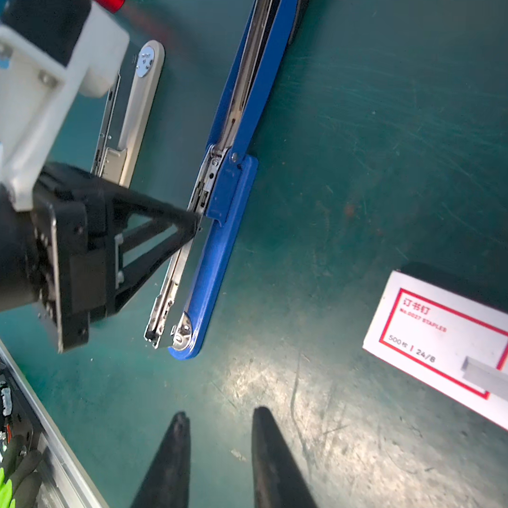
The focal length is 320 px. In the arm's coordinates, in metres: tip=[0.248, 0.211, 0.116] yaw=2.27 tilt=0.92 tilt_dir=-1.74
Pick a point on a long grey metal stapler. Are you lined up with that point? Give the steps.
Long grey metal stapler: pixel (137, 109)
Spot straight below the gripper: (336, 371)
Error right in the image ≈ -0.175 m
Error up in the image ≈ 0.214 m
Image right, in the arm's axes = (cos(yaw), sin(yaw)) = (cos(2.27), sin(2.27)) = (-0.644, 0.765)
Image up, in the arm's axes = (-sin(yaw), cos(yaw)) = (-0.765, -0.644)
Move = error right · image right + error up · image up = -0.175 · (-0.644, 0.765) + 0.214 · (-0.765, -0.644) = (-0.051, -0.272) m
Target = tip + move = (0.248, 0.211) + (-0.051, -0.272) = (0.197, -0.061) m
Length of the move = √((-0.051)² + (-0.272)²) = 0.277 m
Lined up (within 0.02 m)? 0.277 ≥ 0.02, so no
